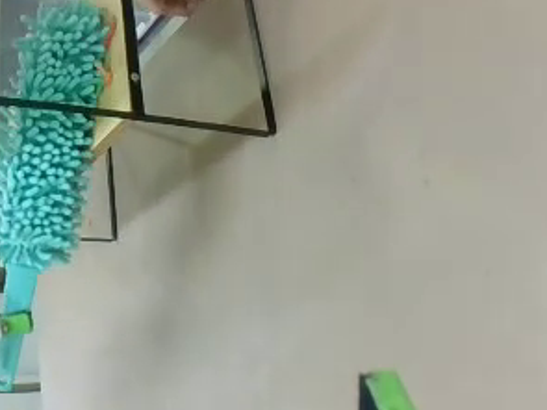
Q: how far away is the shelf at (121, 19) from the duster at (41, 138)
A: 0.141 m.
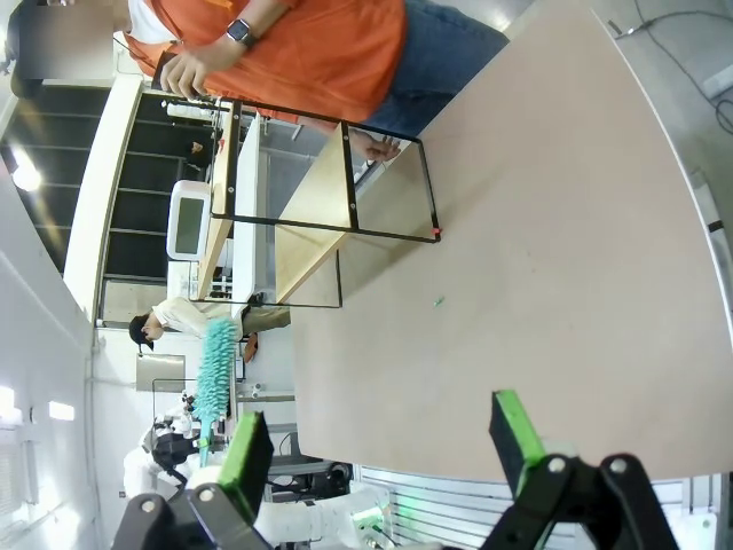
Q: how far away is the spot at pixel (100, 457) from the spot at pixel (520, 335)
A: 6.399 m.
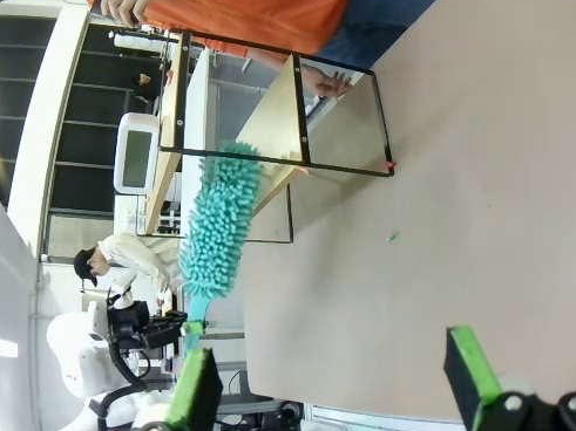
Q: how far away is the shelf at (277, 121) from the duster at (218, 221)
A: 0.191 m.
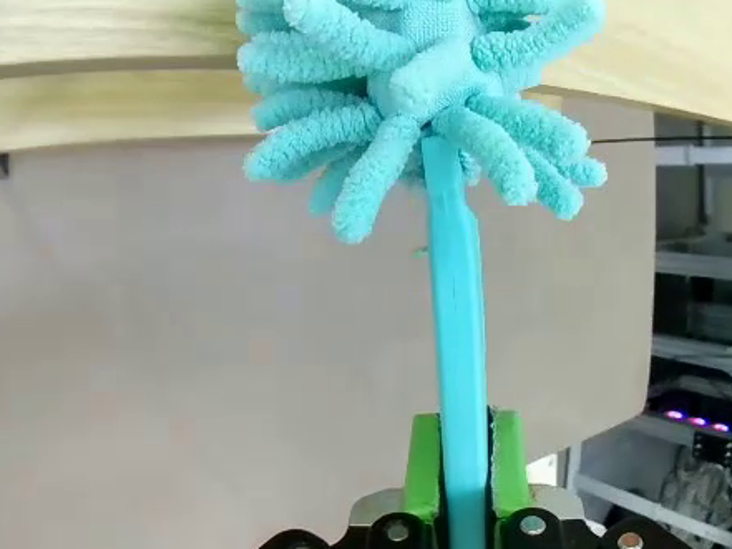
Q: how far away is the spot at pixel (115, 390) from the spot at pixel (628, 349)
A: 0.667 m.
